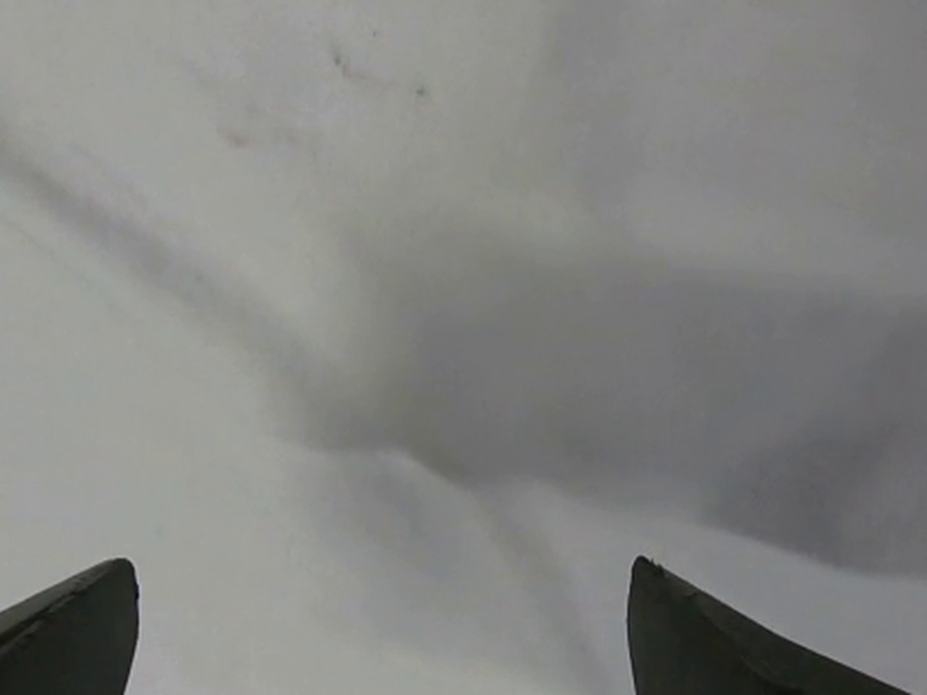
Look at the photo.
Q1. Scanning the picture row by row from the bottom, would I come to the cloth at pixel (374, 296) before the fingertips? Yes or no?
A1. No.

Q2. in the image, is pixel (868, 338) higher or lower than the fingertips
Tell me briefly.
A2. Pixel (868, 338) is higher in the image.

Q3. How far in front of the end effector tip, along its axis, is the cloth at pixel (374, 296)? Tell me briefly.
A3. The approach depth from the fingertips to the cloth at pixel (374, 296) is about 1.8 in.

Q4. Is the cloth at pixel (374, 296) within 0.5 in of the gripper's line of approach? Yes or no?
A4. No

